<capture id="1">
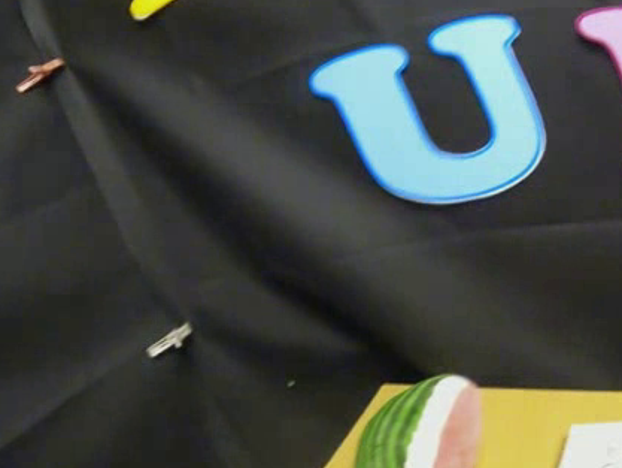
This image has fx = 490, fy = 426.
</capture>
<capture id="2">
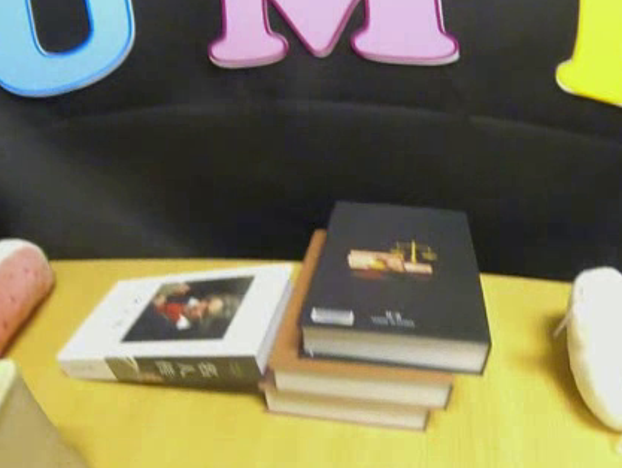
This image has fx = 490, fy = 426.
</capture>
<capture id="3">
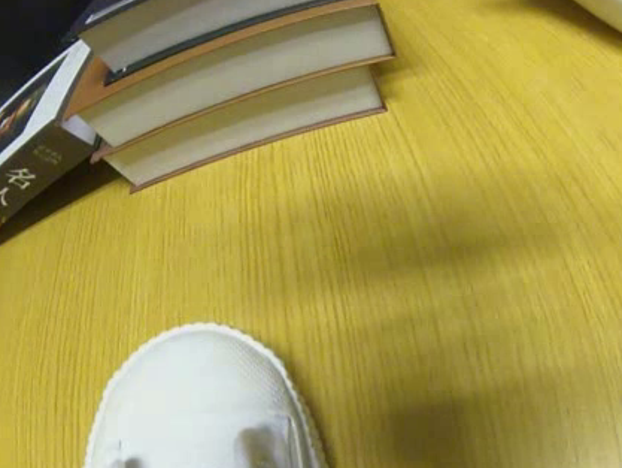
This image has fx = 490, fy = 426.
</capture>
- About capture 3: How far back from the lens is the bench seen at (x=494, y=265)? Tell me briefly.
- About 19.7 centimeters.
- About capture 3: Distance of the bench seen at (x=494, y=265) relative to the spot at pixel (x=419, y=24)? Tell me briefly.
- Looks like 25.1 centimeters.
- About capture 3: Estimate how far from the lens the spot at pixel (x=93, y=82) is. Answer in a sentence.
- I'd estimate 25.5 centimeters.
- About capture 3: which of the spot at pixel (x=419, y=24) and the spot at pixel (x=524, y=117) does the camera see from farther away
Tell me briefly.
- Looks like the spot at pixel (x=419, y=24).
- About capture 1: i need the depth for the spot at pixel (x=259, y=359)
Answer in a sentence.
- That's 106.0 centimeters.
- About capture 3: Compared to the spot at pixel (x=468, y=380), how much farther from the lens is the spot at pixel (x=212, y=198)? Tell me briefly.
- Close to 11.5 centimeters.
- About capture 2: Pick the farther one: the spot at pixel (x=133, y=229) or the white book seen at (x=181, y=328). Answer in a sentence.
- It would be the spot at pixel (x=133, y=229).
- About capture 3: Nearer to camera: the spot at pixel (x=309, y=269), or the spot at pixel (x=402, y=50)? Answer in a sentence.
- The spot at pixel (x=309, y=269) is nearer.
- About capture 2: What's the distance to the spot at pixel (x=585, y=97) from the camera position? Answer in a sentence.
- It's 67.8 centimeters away.
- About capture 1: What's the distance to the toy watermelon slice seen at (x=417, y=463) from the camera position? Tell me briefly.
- 51.0 centimeters from the camera.
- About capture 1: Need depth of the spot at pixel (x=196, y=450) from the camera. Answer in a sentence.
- It's roughly 98.4 centimeters from the lens.
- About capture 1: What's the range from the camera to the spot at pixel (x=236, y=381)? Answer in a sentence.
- The spot at pixel (x=236, y=381) sits about 107.9 centimeters away.
